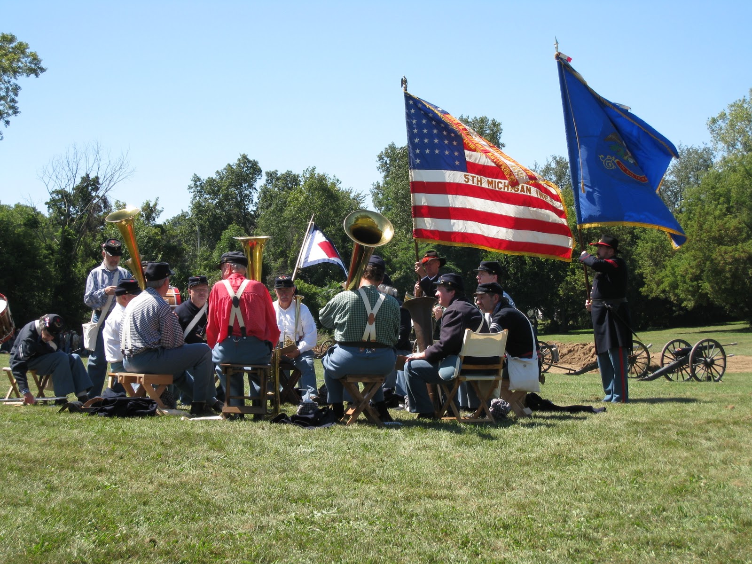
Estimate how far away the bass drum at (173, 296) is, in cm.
971.1
